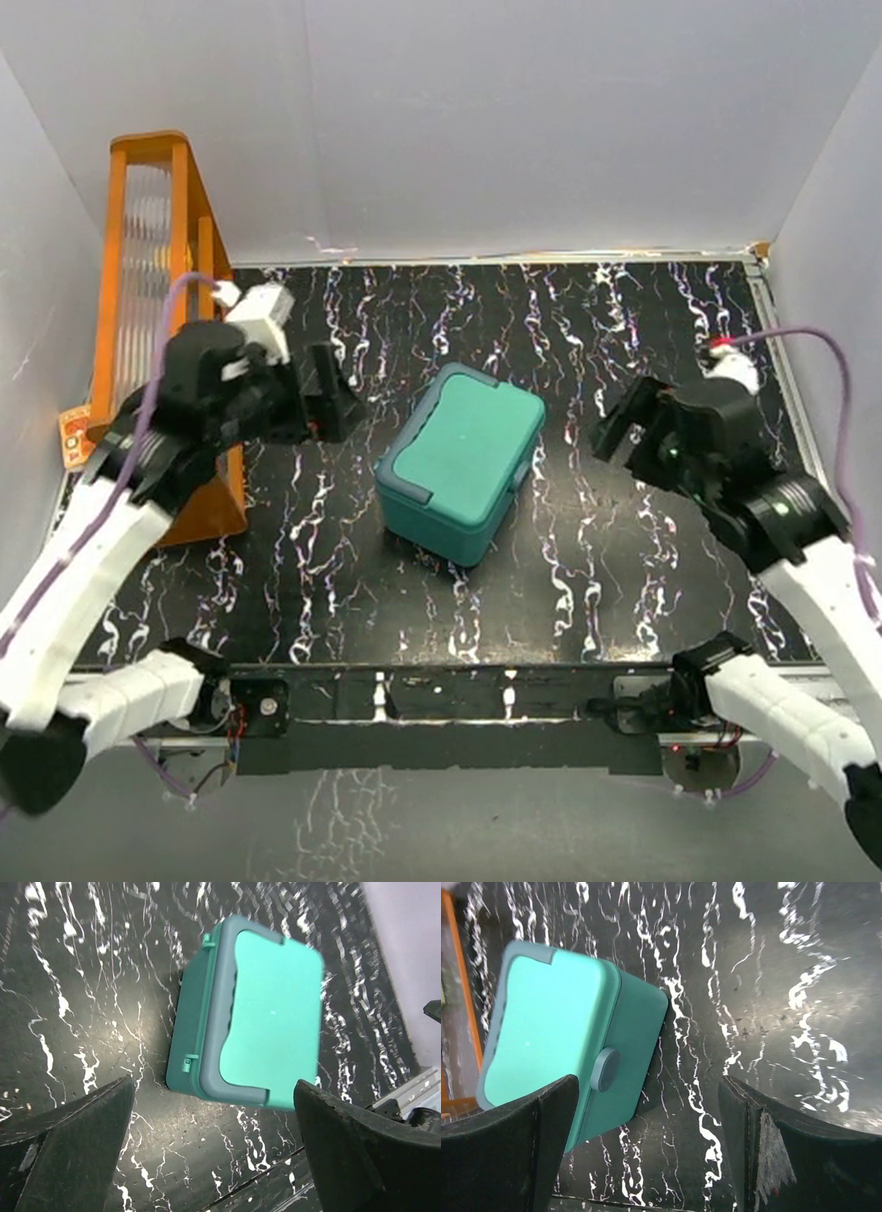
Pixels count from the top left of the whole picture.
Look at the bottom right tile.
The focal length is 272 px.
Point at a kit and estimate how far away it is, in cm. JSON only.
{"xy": [551, 1047], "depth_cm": 27.2}
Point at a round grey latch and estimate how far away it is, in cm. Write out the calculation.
Position in the image: (606, 1069)
Opposite edges: (597, 1092), (612, 1049)
Span in pixels = √((612 − 597)² + (1092 − 1049)²) = 46 px
Actual span ≈ 4.6 cm
Depth = focal length × actual span / span in pixels = 272 × 4.6 / 46 = 27.2 cm
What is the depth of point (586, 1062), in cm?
26.4
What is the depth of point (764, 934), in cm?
32.7
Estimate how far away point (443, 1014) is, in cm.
64.8
